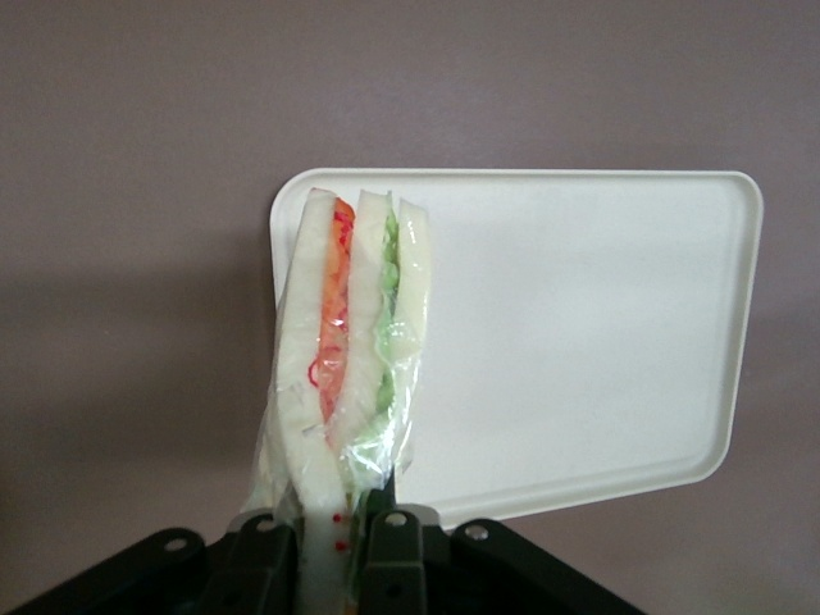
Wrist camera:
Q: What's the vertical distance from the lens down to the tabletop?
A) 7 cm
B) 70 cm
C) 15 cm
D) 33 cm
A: D) 33 cm
